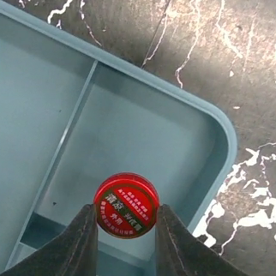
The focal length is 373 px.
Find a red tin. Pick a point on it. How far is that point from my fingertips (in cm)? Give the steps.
Where the fingertips would meet: pixel (127, 212), depth ~ 14.9 cm
Red tin: pixel (127, 202), depth ~ 14.3 cm
Ahead = object depth - fingertip depth = 14.3 - 14.9 = -0.6 cm
Right of the fingertips ~ 0.0 cm
Down from the fingertips ~ -0.5 cm
Distance = sqrt(ahead**2 + right**2 + down**2) = sqrt((-0.6)**2 + 0.0**2 + (-0.5)**2) = 0.8 cm
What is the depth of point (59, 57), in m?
0.19
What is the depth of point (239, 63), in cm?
18.9
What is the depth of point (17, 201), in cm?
21.7
